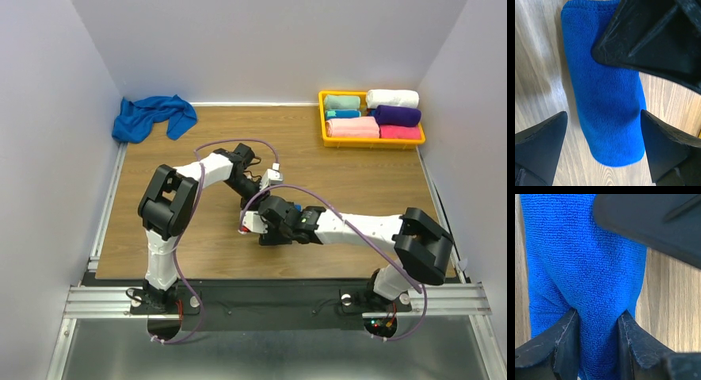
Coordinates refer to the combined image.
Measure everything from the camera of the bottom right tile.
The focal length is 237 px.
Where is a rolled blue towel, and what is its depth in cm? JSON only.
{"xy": [579, 246], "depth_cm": 11.2}
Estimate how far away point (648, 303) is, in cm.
20.8
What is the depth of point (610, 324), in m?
0.123
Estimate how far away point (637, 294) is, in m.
0.141
